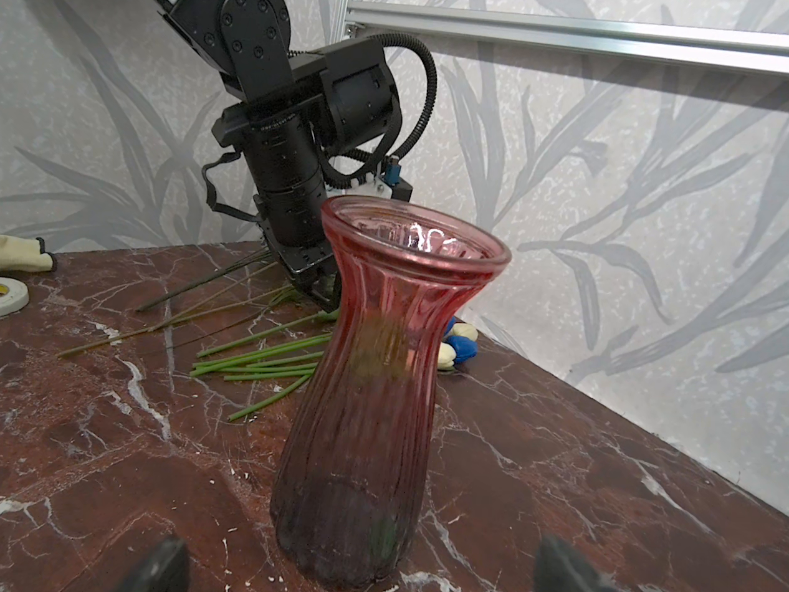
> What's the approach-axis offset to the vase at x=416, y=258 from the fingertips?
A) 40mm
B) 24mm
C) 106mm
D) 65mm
C) 106mm
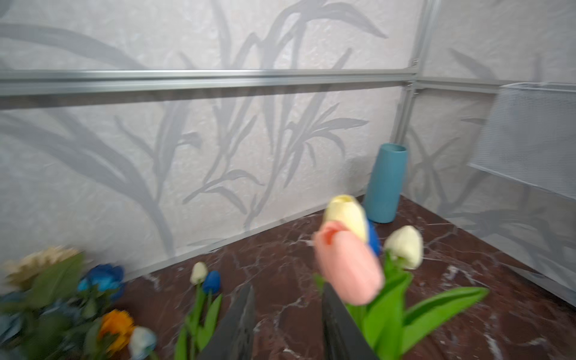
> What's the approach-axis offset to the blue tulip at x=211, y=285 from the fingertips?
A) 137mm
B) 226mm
B) 226mm
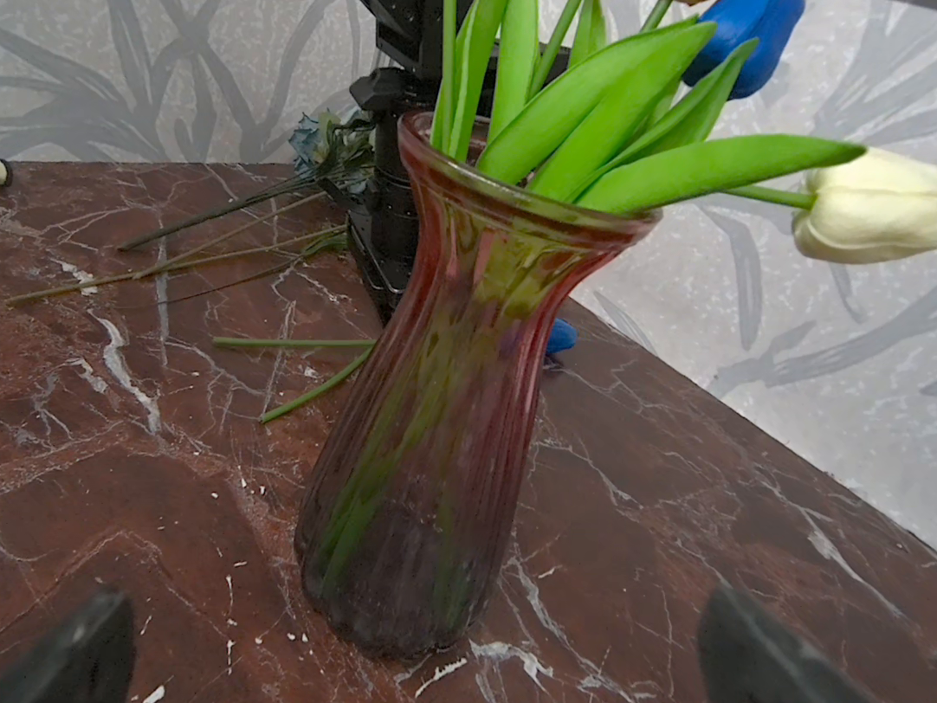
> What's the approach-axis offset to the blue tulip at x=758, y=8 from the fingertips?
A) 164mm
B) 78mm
A) 164mm
